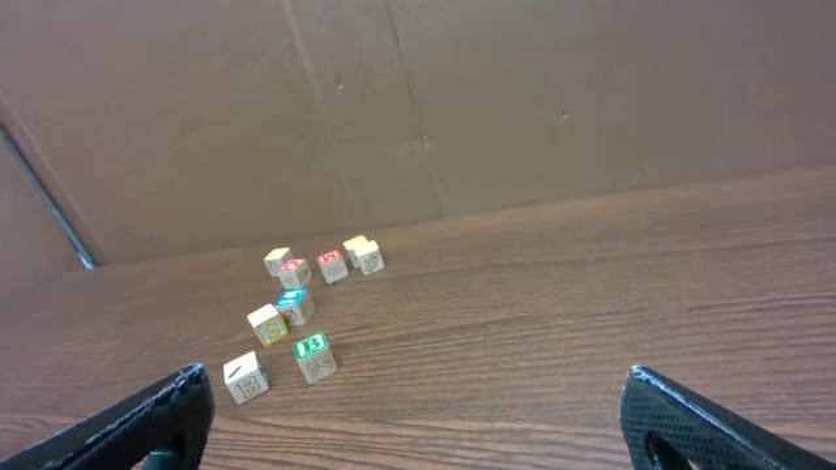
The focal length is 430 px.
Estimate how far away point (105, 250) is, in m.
0.918
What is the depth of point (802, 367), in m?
0.277
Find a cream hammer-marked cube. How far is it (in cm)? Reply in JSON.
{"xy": [265, 319], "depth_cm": 46.0}
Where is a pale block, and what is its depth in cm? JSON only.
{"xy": [329, 260], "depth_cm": 54.8}
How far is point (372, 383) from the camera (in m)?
0.372
